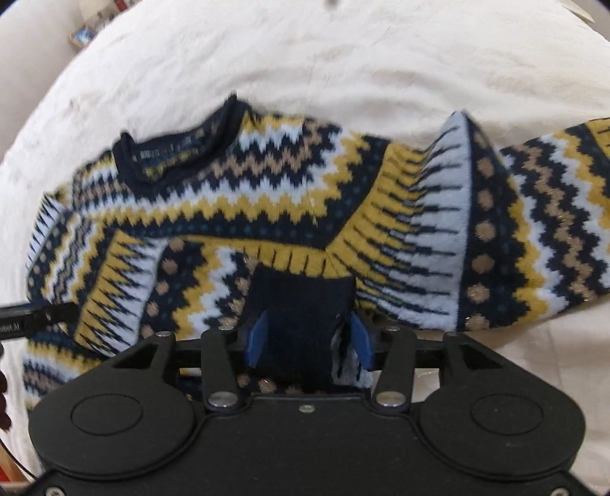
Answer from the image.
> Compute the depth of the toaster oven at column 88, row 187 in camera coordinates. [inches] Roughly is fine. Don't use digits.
Not in view.
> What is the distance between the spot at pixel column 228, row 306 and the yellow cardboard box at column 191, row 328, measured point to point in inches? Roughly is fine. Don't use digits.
Not found.
